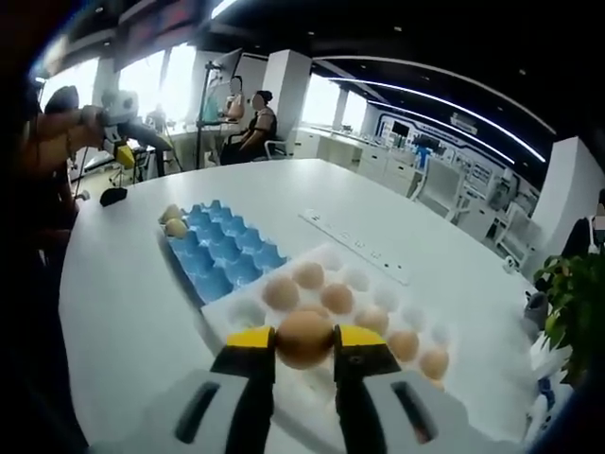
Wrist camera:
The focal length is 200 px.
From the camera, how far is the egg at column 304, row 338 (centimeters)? 9.6 centimeters
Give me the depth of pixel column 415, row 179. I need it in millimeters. 2163 millimeters
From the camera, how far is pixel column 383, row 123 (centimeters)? 607.3 centimeters
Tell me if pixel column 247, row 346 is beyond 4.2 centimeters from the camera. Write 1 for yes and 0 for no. 1
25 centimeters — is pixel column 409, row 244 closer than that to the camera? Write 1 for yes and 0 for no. 0
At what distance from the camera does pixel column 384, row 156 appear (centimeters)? 230.7 centimeters
